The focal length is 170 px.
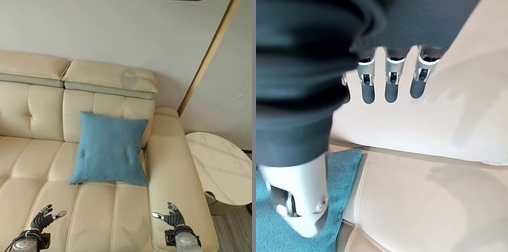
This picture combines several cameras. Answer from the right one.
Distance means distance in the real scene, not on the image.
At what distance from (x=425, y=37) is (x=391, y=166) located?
0.991ft

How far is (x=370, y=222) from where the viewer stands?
333 millimetres

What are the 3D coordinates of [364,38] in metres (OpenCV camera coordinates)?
(-0.007, -0.035, 0.068)

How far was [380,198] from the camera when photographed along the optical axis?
0.340 meters

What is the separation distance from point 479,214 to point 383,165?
177 millimetres

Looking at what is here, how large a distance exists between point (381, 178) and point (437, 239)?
14.0cm

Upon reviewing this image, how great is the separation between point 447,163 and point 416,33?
0.885ft

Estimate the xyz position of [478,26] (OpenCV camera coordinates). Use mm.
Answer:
(106, -110, 208)

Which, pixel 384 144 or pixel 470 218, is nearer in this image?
pixel 470 218

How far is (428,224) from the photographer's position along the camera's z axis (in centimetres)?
28.5

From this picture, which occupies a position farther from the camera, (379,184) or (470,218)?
(379,184)

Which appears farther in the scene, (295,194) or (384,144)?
(384,144)

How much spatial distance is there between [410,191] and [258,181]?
306mm

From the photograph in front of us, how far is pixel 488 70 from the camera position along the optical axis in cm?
22.4

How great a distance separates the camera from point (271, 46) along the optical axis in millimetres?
40

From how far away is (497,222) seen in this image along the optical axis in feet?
0.830

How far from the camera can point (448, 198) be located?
28.6cm

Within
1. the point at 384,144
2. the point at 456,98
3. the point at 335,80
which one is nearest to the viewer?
the point at 335,80

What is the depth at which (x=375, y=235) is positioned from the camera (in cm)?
32.1

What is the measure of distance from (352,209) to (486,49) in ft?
1.198

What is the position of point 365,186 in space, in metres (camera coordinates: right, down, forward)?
(-0.037, 0.135, 0.366)

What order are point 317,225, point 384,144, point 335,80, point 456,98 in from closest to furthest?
point 335,80
point 317,225
point 456,98
point 384,144

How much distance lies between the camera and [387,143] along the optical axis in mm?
332
